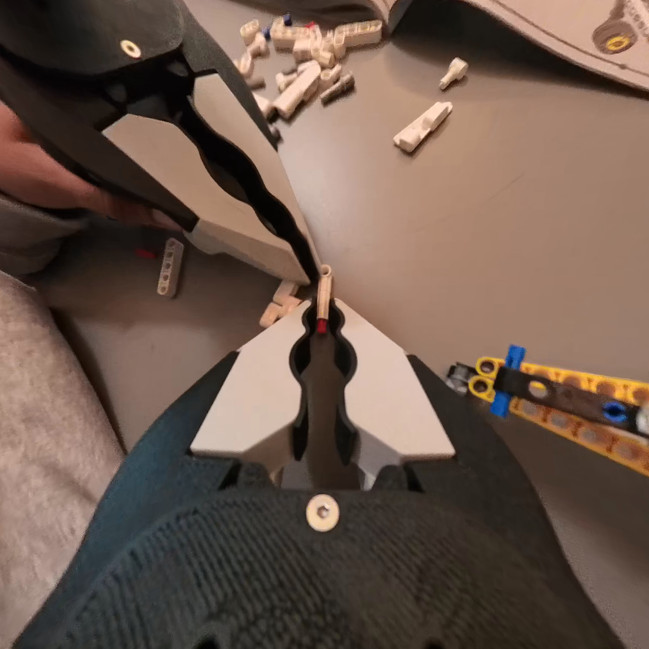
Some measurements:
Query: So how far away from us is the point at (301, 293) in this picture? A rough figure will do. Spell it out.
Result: six inches
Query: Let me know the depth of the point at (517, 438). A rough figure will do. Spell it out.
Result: five inches
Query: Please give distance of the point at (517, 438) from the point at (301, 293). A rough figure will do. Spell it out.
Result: five inches
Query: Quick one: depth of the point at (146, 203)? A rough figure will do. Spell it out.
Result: four inches
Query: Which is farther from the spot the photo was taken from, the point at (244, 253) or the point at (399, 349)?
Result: the point at (244, 253)
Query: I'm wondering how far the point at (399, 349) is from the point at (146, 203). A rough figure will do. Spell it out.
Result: four inches
